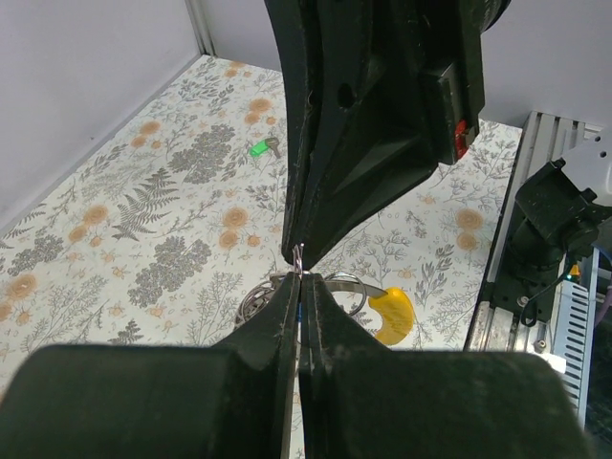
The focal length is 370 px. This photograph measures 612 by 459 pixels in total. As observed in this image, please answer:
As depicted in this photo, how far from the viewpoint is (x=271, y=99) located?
29.57 inches

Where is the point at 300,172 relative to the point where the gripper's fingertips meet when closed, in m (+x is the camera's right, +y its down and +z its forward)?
(0.001, -0.044, 0.004)

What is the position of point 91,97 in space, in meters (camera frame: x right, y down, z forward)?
(-0.408, -0.258, 0.691)

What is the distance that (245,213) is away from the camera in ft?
1.933

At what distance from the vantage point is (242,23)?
81.5 cm

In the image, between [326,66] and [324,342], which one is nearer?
[324,342]

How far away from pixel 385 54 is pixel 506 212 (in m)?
0.508

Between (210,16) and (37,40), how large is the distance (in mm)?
380

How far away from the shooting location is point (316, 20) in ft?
0.415

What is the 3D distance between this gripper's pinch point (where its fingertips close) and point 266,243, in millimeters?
410

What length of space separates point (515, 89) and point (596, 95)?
0.122m

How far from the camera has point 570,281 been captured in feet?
1.611

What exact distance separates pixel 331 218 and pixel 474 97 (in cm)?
7.6

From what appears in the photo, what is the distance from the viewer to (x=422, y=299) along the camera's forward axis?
48.9 centimetres

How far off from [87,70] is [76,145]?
0.456ft

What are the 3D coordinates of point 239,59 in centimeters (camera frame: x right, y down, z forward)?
(-16.7, -42.3, 89.5)

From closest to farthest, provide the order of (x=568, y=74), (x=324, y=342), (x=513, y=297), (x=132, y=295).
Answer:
(x=324, y=342) → (x=513, y=297) → (x=132, y=295) → (x=568, y=74)

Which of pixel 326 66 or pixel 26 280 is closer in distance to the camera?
pixel 326 66

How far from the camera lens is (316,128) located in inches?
5.77

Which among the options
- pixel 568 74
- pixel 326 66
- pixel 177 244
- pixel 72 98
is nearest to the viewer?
pixel 326 66

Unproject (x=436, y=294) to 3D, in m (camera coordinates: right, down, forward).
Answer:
(0.170, 0.079, 0.492)

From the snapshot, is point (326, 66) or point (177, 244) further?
point (177, 244)

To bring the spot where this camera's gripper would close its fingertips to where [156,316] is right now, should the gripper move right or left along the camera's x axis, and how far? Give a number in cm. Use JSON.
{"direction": "left", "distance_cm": 20.2}

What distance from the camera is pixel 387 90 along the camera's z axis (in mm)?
143

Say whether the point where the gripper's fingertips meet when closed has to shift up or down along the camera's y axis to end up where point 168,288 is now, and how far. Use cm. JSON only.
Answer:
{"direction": "down", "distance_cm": 5.7}

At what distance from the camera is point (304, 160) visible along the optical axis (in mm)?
151

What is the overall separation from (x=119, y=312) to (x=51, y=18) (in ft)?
1.583
